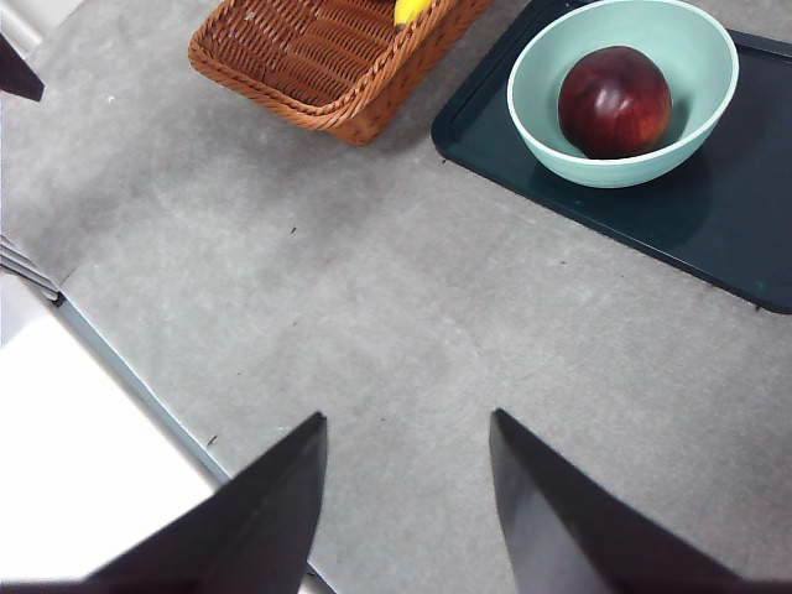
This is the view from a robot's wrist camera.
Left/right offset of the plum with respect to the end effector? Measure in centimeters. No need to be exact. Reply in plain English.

Estimate: 11cm right.

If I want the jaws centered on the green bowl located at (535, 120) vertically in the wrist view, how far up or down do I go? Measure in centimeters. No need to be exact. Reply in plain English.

Should be 5cm up.

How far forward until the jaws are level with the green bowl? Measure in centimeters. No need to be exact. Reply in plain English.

About 26cm, forward only.

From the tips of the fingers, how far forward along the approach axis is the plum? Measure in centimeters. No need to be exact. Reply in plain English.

Looks like 22cm.

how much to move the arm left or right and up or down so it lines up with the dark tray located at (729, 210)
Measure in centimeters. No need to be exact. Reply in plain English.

18cm right and 0cm up should do it.

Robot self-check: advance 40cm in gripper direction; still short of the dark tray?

No

